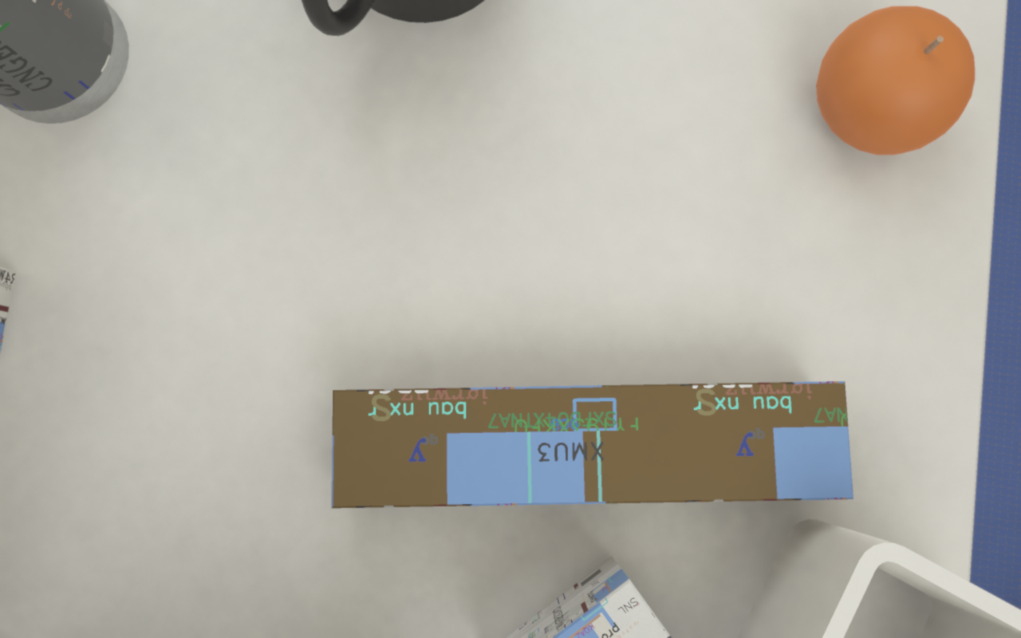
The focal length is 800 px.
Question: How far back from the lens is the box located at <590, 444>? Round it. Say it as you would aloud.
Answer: thirty-two centimetres

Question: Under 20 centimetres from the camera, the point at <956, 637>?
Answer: no

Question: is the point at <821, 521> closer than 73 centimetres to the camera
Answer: yes

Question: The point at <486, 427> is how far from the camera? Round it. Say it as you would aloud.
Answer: thirty-two centimetres

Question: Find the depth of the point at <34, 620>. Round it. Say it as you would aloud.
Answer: thirty-four centimetres

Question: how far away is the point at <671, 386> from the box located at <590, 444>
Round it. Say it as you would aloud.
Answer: four centimetres

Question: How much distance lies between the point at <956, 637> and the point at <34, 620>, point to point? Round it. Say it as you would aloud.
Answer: thirty-eight centimetres

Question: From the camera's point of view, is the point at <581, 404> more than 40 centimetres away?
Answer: no

